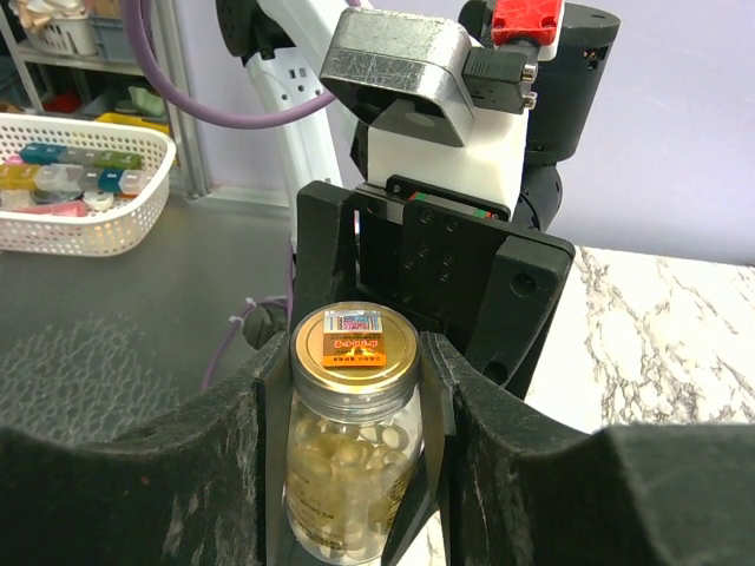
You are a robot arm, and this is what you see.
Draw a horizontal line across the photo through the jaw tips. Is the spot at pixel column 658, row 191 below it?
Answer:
no
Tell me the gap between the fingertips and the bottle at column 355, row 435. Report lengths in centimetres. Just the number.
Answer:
3.0
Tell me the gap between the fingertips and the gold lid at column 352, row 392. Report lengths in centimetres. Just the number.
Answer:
2.7
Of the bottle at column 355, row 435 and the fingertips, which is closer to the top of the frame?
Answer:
the fingertips
